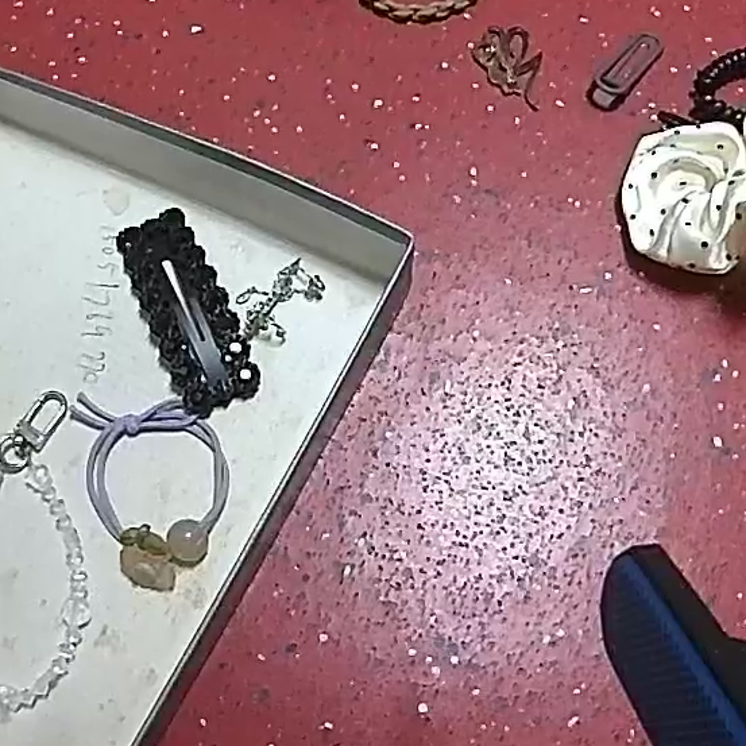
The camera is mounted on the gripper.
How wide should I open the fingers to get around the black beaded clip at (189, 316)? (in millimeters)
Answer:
~30 millimeters
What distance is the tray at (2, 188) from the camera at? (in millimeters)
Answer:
~325 millimeters
